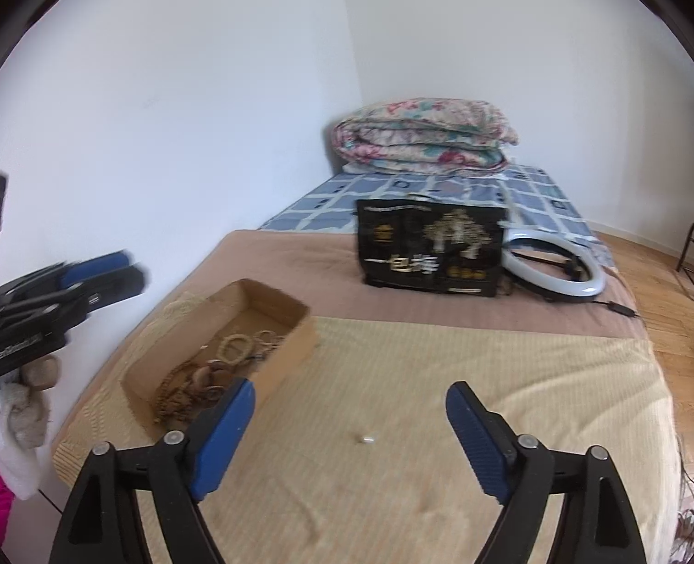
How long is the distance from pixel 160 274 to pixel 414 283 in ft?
1.793

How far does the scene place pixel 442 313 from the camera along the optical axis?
404mm

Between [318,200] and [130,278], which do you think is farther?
[318,200]

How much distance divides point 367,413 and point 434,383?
3.39 inches

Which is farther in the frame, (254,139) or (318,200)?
(318,200)

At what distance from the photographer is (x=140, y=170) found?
0.451 meters

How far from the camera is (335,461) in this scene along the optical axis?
0.804 feet

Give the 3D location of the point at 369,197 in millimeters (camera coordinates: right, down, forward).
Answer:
(74, -277, 895)

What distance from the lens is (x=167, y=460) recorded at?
0.184 feet

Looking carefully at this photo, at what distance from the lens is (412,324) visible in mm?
388

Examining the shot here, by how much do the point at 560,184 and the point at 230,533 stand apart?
73.00 inches

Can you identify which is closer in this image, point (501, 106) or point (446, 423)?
point (446, 423)

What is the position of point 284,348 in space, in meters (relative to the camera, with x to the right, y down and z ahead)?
(-0.073, 0.076, 0.315)

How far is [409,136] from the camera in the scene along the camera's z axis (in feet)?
3.293

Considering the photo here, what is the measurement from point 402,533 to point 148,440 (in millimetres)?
339

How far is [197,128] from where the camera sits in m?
0.561

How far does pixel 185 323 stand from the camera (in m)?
0.375
